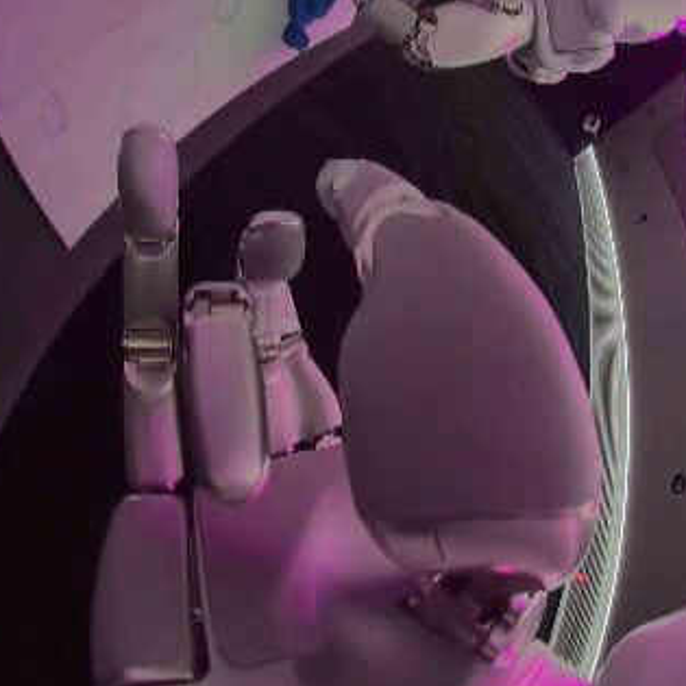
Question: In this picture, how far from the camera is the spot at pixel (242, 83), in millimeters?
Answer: ~203 mm.

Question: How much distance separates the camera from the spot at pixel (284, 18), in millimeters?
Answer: ~175 mm.

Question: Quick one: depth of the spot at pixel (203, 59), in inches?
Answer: ~5.5 in.

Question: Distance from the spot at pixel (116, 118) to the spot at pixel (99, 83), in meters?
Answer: ~0.027 m.

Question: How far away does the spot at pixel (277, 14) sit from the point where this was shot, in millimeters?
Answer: ~163 mm.

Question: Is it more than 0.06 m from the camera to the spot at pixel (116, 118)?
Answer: Yes.

